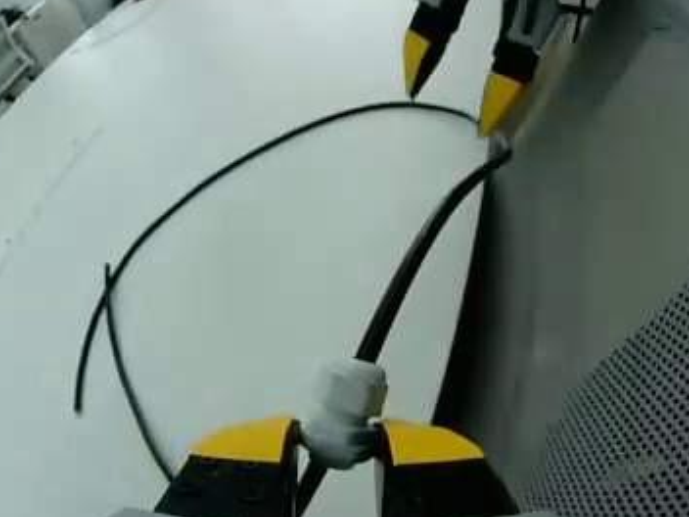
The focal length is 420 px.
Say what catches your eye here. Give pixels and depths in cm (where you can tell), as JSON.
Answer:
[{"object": "cable", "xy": [200, 187]}, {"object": "gland", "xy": [343, 400], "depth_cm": 11.4}, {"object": "table", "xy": [251, 14], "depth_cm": 65.7}]

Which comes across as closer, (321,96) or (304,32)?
(321,96)

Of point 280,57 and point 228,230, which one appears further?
point 280,57

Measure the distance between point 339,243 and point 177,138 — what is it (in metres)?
0.283

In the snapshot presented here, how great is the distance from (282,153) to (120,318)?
0.758 ft

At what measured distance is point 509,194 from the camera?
1.025ft

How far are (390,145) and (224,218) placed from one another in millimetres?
175

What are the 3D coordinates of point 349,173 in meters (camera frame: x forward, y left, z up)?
(0.378, -0.005, 0.079)

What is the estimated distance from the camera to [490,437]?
239mm

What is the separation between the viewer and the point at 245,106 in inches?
18.79

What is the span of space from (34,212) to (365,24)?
1.846ft

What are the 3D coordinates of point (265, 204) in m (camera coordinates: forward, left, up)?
(0.378, 0.074, 0.050)

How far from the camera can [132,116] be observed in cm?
54.1

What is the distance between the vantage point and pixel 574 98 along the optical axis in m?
0.235

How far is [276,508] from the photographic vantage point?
68 millimetres

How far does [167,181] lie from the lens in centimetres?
43.3

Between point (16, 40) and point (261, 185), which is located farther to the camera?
point (16, 40)

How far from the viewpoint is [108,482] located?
0.257m
